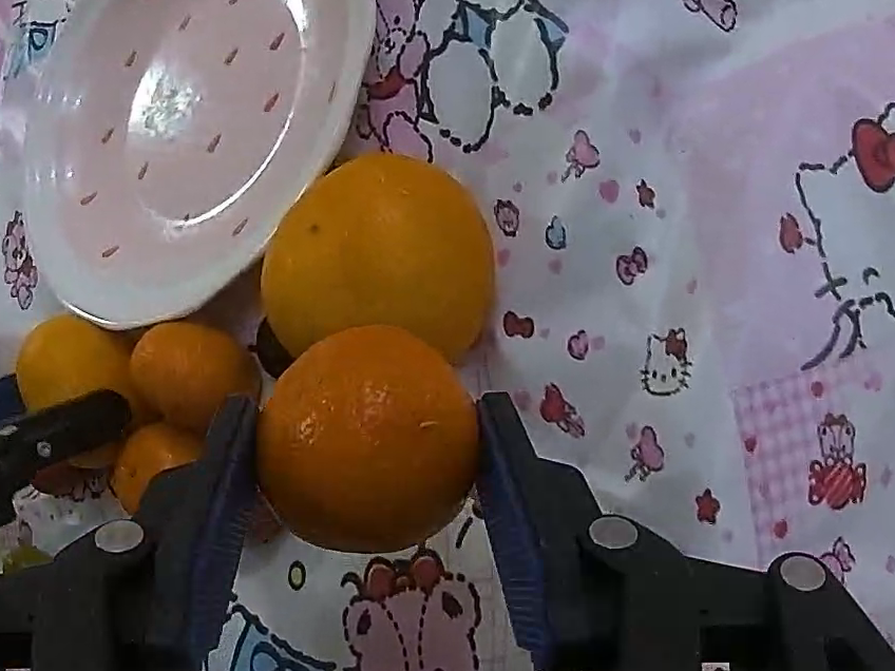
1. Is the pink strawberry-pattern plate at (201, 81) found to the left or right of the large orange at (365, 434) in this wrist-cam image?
left
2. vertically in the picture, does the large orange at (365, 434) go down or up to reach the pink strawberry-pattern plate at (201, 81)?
up
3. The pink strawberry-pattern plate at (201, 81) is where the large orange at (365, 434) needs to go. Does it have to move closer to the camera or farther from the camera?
farther
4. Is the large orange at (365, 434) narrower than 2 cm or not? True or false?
false
